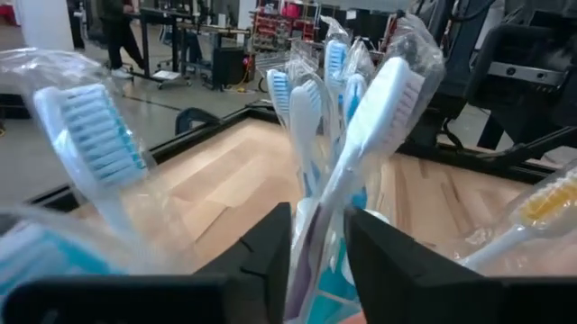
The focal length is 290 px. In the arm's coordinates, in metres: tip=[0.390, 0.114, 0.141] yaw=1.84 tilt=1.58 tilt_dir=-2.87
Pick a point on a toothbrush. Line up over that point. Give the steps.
Toothbrush: at (375, 130)
Where the gripper would land: (310, 252)
Offset right in the picture ≈ 0.017 m
Offset up in the picture ≈ 0.011 m
Picture right, in the arm's axes = (cos(yaw), sin(yaw)) = (cos(1.84), sin(1.84)) = (-0.266, 0.964)
Picture up, in the arm's axes = (-sin(yaw), cos(yaw)) = (-0.964, -0.266)
Move = offset right × picture right + offset up × picture up = 0.017 × (-0.266, 0.964) + 0.011 × (-0.964, -0.266) = (-0.015, 0.013) m
Target = tip + move = (0.390, 0.114) + (-0.015, 0.013) = (0.375, 0.127) m
Distance to move = √((-0.015)² + 0.013²) = 0.01985 m
Already lined up (within 0.02 m)? 0.01985 < 0.02, so yes
